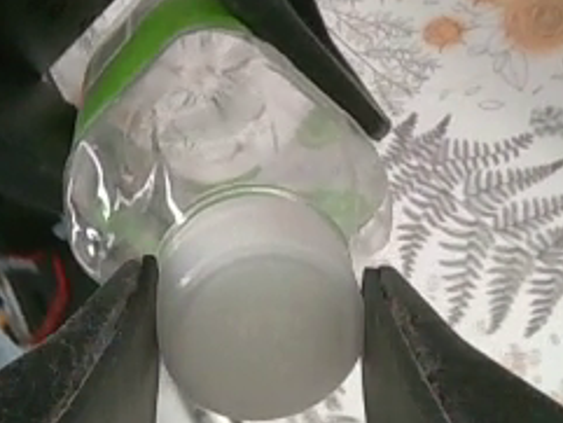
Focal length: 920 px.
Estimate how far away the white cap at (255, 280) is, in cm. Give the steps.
Physical size ≈ 3.5 cm
Endpoints: (247, 193), (270, 417)
Size in pixels = √((270 - 247)² + (417 - 193)²) = 225 px
Depth = focal length × physical size / size in pixels = 920 × 3.5 / 225 = 14.3 cm
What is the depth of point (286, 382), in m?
0.14
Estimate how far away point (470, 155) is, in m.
0.47
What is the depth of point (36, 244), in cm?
54.2
